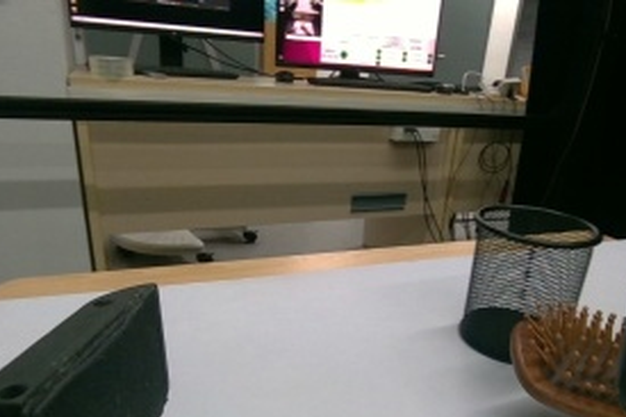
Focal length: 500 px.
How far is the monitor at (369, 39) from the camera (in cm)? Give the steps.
True size ≈ 59.6 cm
Endpoints: (276, 39), (435, 39)
Apparent size = 435 − 276 = 159 px
Depth = focal length × true size ÷ apparent size = 500 × 59.6 ÷ 159 = 187.4 cm
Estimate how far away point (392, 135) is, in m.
1.612
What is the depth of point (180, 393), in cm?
30.6
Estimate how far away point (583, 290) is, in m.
0.499
